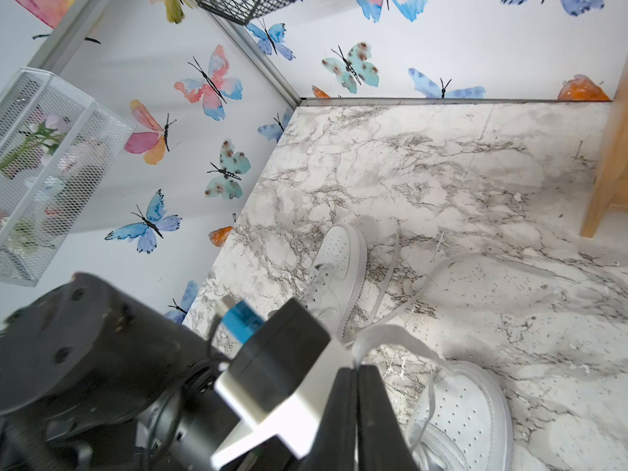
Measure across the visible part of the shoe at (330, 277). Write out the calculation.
Actual size ≈ 8.4 cm
Edge pixels: (309, 269), (361, 289)
Size in pixels = √((361 - 309)² + (289 - 269)²) = 56 px
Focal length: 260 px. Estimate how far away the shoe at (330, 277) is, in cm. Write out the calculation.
Depth = focal length · actual size / size in pixels = 260 · 8.4 / 56 = 39.0 cm
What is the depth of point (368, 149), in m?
0.529
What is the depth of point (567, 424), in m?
0.255
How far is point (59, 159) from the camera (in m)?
0.360
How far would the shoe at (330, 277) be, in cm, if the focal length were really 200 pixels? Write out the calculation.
Depth = focal length · actual size / size in pixels = 200 · 8.4 / 56 = 30.0 cm
